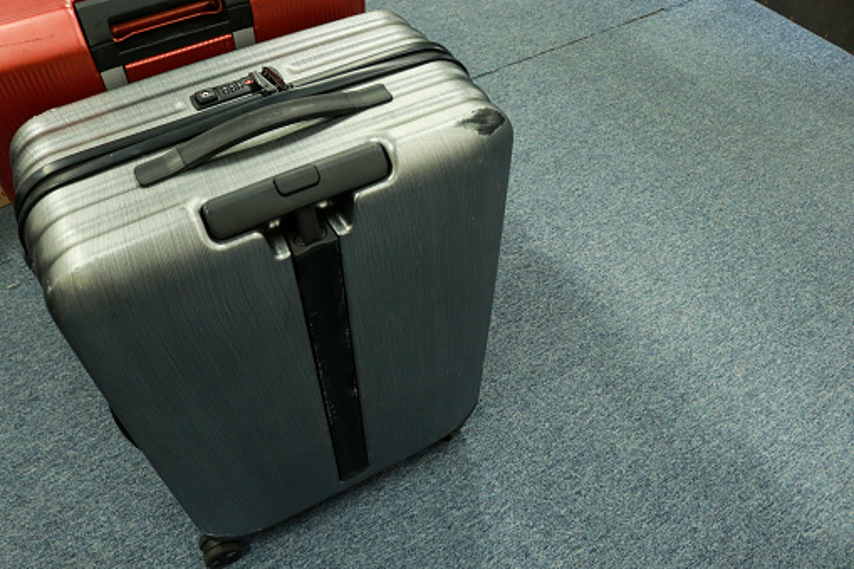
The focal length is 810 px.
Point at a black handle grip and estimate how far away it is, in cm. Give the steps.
Location: (259, 126)
Edges: (135, 170), (383, 86)
Span in the image = √((383 − 135)² + (170 − 86)²) = 262 px
Real span ≈ 22.5 cm
Distance = focal length × real span / span in the image = 810 × 22.5 / 262 = 69.6 cm
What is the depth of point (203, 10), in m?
0.856
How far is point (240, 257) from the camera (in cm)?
69.4
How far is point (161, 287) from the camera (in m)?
0.676
